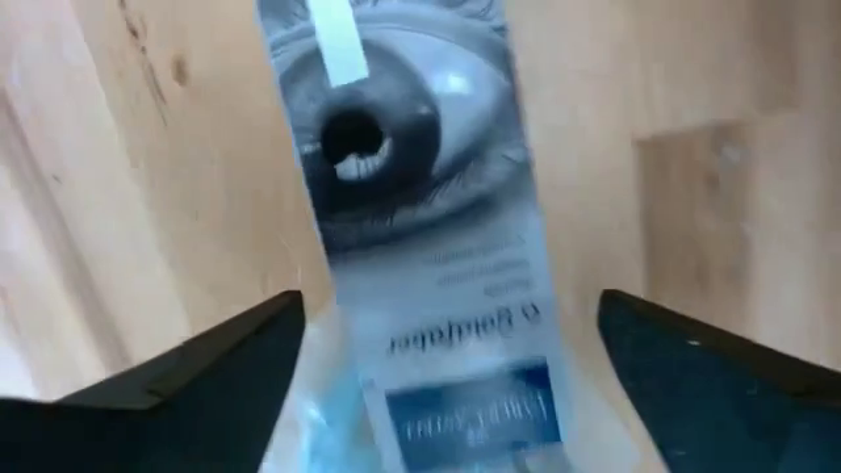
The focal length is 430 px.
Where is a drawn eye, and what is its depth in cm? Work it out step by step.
Pixel: (410, 142)
Opposite edges: (297, 146), (514, 86)
Size in pixels = √((514 - 297)² + (146 - 86)²) = 225 px
Physical size ≈ 5.2 cm
Distance from the camera = focal length · physical size / size in pixels = 430 · 5.2 / 225 = 9.9 cm
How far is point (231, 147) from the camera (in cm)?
12.0
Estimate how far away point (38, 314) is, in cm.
13.6
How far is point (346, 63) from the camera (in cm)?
9.7
